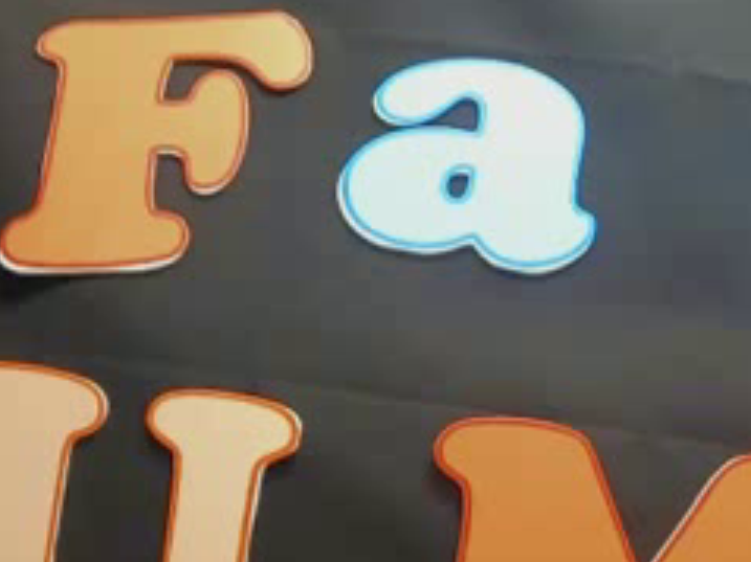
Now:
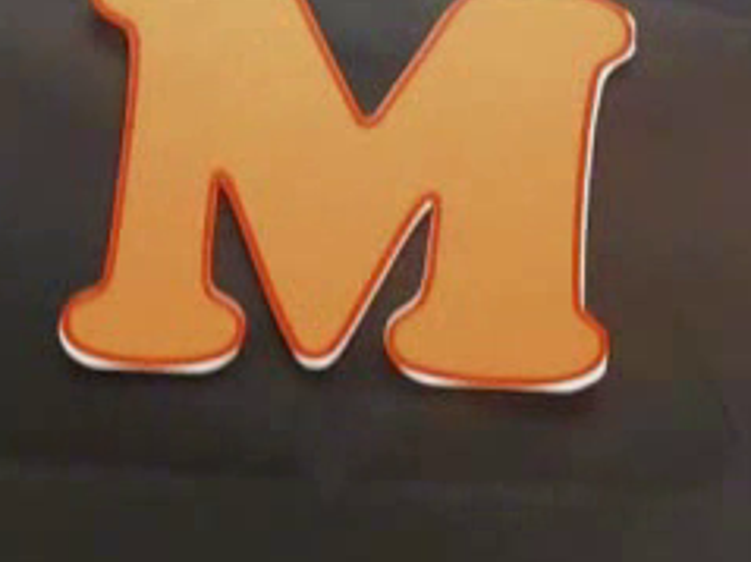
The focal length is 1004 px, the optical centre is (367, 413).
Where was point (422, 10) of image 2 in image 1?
[689, 479]
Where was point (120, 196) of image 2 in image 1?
out of view
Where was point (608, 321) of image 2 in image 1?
out of view
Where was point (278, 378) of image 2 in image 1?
out of view
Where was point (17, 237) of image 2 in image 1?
out of view
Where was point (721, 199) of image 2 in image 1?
out of view
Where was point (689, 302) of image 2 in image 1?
out of view
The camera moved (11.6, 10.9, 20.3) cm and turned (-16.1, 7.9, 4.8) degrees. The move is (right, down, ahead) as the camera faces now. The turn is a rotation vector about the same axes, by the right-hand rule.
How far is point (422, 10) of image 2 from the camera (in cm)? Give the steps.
In image 1: (689, 479)
Lens distortion: too large to triangulate
Estimated depth ≈ 62.0 cm
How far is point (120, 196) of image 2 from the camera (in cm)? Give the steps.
In image 1: out of view, so can't triangulate
Estimated depth ≈ 61.0 cm
